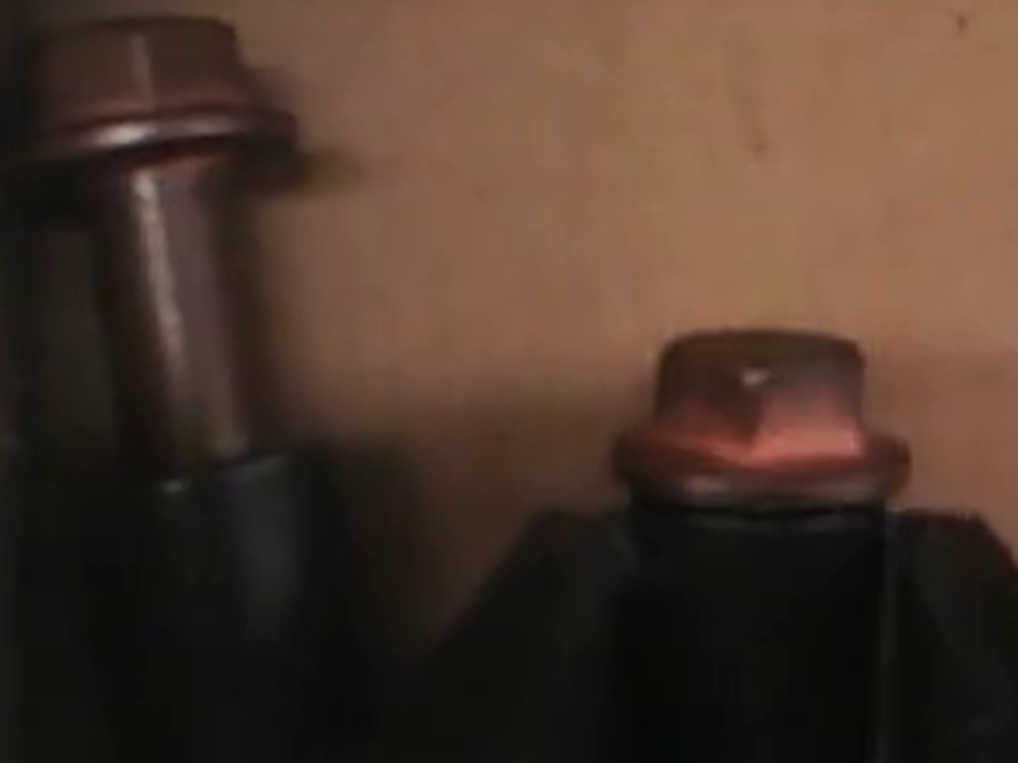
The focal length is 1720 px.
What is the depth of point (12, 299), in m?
0.118
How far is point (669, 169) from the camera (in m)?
0.139
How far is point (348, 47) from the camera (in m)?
0.133
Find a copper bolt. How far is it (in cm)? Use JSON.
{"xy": [152, 117], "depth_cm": 11.3}
